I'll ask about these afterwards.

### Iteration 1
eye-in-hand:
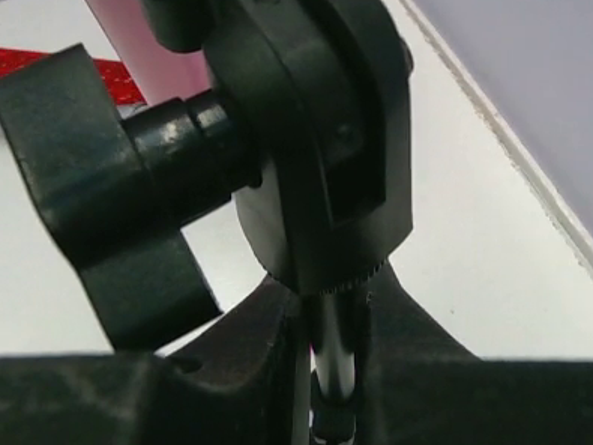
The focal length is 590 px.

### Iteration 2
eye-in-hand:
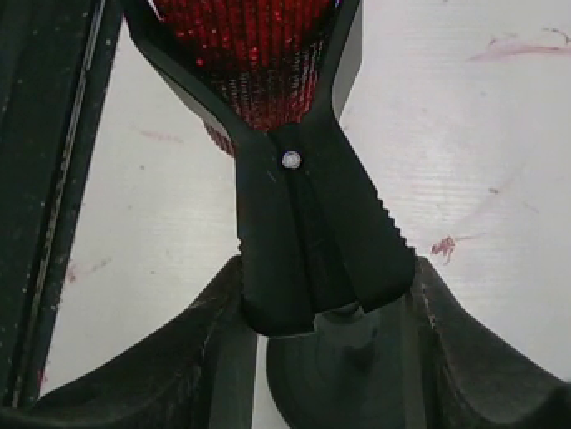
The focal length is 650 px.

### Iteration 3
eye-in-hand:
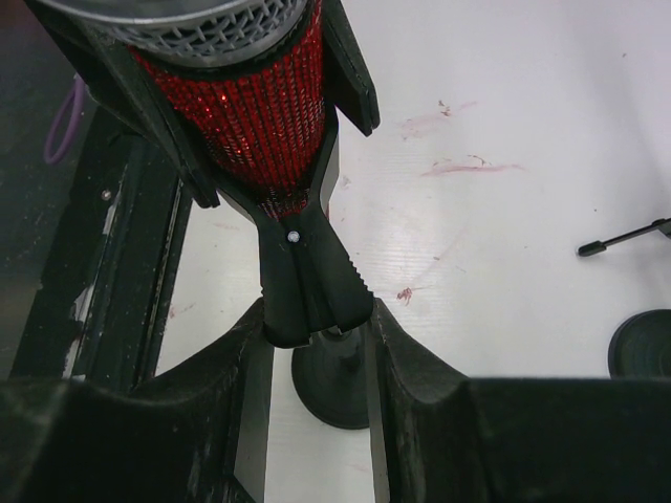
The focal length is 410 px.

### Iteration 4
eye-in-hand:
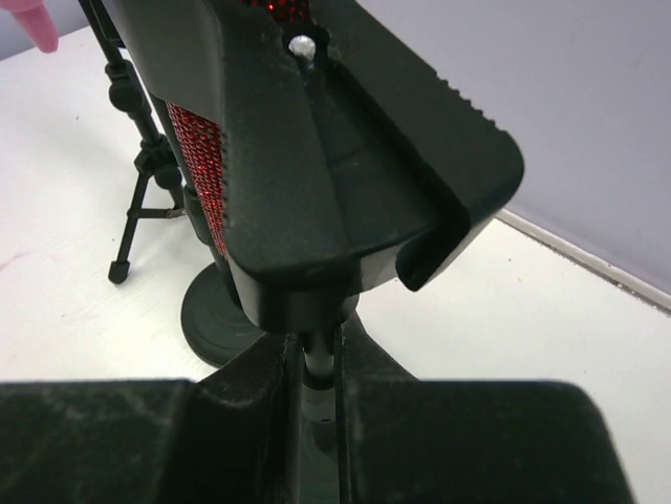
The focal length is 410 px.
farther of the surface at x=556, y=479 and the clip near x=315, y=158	The clip near x=315, y=158.
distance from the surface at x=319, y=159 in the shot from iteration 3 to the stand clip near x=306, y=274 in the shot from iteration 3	4 centimeters.
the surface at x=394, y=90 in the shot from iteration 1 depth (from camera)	8 centimeters.
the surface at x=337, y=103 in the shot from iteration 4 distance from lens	7 centimeters.
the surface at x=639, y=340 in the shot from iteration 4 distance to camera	34 centimeters.
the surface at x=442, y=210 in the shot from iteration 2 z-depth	40 centimeters.
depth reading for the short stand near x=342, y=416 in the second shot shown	36 centimeters.
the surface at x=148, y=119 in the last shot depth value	32 centimeters.
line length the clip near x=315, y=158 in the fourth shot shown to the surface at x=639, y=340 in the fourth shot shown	38 centimeters.
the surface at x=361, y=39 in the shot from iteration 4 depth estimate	7 centimeters.
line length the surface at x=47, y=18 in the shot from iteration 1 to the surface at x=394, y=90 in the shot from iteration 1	55 centimeters.
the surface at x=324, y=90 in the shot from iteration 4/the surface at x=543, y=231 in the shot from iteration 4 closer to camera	The surface at x=324, y=90 in the shot from iteration 4.
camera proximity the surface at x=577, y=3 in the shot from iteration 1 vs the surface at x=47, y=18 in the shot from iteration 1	The surface at x=577, y=3 in the shot from iteration 1.
